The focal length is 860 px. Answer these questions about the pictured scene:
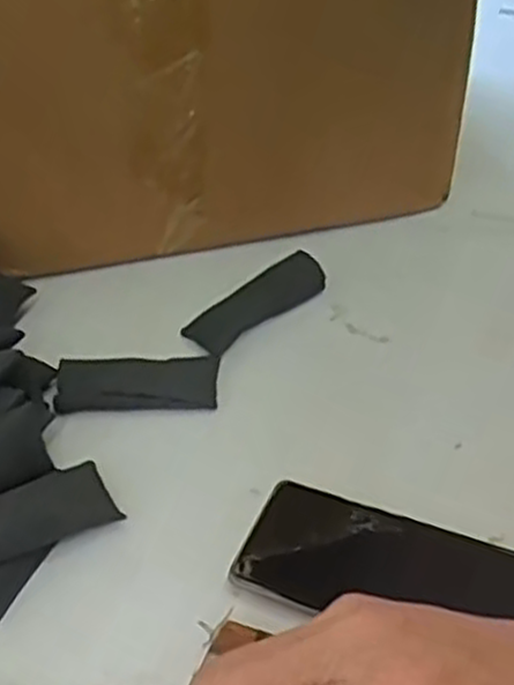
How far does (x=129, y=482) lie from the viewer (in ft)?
1.640

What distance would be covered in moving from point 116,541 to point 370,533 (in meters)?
0.143

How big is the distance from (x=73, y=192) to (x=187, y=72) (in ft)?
0.387

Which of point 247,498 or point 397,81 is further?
point 397,81

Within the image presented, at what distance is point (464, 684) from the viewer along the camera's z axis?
176 millimetres

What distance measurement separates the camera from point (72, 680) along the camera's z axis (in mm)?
416

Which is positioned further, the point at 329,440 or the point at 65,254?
the point at 65,254

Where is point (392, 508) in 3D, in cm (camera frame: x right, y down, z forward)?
(7.6, 9.4, 47.2)

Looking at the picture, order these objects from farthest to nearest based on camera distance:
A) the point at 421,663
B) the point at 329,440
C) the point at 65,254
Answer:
1. the point at 65,254
2. the point at 329,440
3. the point at 421,663

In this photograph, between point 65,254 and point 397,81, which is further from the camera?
point 397,81

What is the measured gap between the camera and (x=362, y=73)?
2.464 feet

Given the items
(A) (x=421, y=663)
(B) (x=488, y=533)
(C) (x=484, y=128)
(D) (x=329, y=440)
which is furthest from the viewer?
(C) (x=484, y=128)

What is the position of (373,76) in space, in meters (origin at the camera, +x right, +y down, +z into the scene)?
(0.094, -0.210, 0.747)

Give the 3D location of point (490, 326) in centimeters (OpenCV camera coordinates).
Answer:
(16.3, -0.9, 61.2)

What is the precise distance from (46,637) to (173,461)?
0.131 meters

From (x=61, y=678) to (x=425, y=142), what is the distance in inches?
21.43

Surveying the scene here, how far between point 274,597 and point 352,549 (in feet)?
0.170

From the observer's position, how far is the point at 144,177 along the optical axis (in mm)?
626

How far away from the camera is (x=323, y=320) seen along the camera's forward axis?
0.608m

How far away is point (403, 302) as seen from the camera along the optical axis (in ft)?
2.055

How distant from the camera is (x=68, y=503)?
47.9 centimetres

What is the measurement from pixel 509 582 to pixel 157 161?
0.367m

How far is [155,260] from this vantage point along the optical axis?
662mm
